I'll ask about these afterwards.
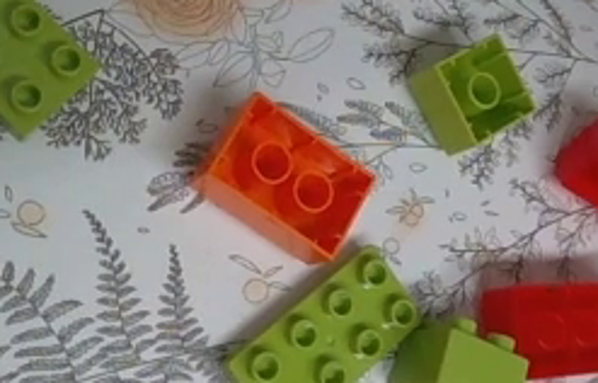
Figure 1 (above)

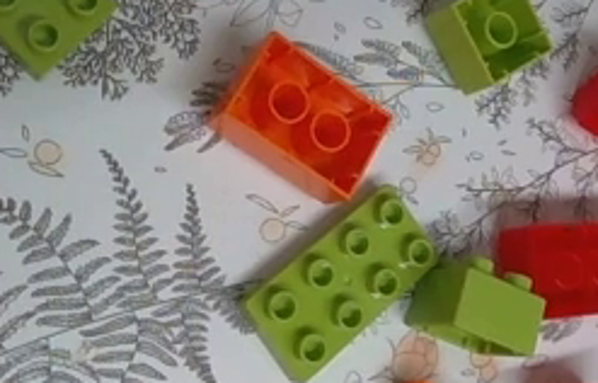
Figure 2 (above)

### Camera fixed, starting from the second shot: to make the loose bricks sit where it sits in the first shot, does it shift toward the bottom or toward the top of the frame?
toward the bottom

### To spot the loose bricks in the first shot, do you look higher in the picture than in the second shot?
no

